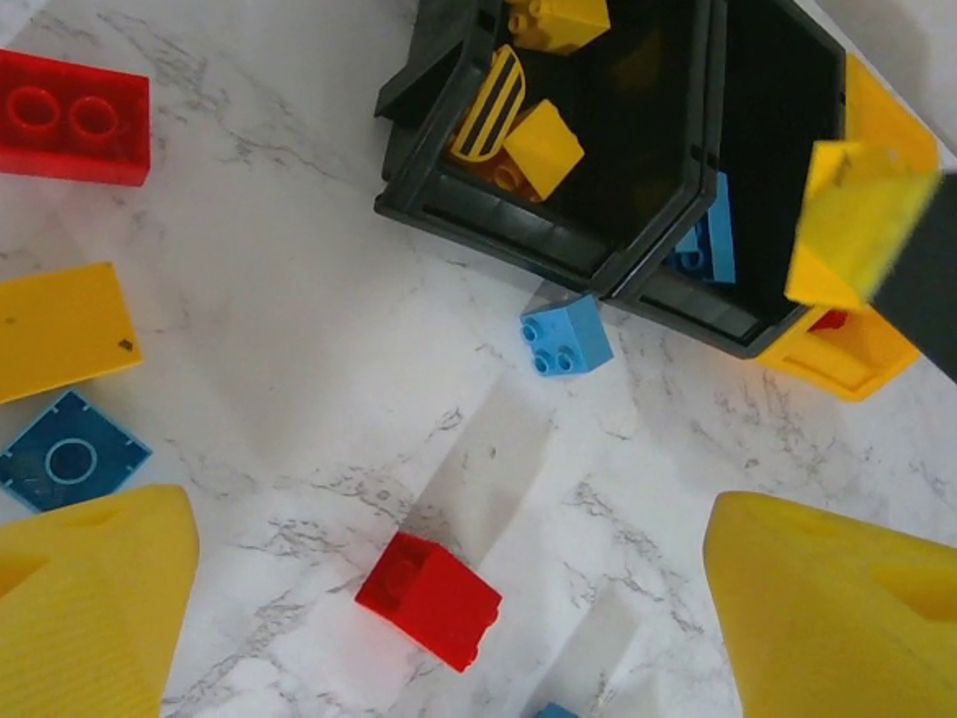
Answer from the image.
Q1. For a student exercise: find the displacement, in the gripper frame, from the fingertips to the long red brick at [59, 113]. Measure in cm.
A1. 12.2 to the left / 3.3 up / 13.1 forward

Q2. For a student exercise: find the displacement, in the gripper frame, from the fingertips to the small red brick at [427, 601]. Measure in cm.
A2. 0.8 to the left / 12.8 down / 8.2 forward

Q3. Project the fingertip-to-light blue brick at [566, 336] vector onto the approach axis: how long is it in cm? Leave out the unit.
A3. 18.1

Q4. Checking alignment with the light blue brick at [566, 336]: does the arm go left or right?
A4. right

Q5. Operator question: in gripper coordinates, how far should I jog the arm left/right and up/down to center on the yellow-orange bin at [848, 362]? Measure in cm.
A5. 24.1 to the right / 13.9 down

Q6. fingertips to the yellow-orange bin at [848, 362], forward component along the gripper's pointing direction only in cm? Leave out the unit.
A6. 26.1

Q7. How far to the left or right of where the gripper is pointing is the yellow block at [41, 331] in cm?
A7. 11.4 to the left

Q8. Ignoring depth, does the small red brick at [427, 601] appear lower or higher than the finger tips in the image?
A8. lower

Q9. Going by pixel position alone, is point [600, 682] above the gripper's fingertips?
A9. no

